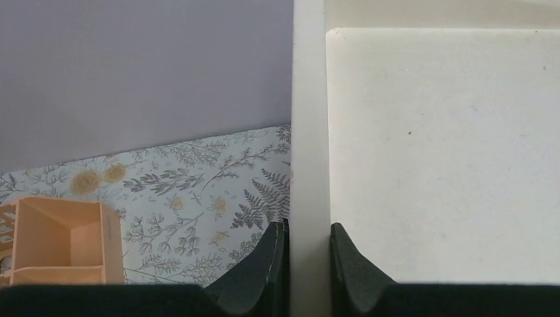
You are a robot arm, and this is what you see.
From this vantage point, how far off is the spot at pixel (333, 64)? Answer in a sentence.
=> The spot at pixel (333, 64) sits 19.5 centimetres from the camera.
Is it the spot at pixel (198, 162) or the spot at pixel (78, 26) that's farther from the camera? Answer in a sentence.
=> Comparing the spot at pixel (78, 26) and the spot at pixel (198, 162), the more distant object is the spot at pixel (198, 162).
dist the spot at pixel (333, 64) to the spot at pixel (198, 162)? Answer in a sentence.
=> A string stretched from the spot at pixel (333, 64) to the spot at pixel (198, 162) would measure 35.6 centimetres.
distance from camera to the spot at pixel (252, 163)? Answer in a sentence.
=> From the lens, the spot at pixel (252, 163) is about 50.5 centimetres away.
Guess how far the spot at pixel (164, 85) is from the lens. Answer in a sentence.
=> The distance between the lens and the spot at pixel (164, 85) is 45.3 centimetres.
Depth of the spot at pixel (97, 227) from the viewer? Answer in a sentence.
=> The spot at pixel (97, 227) sits 48.0 centimetres from the camera.
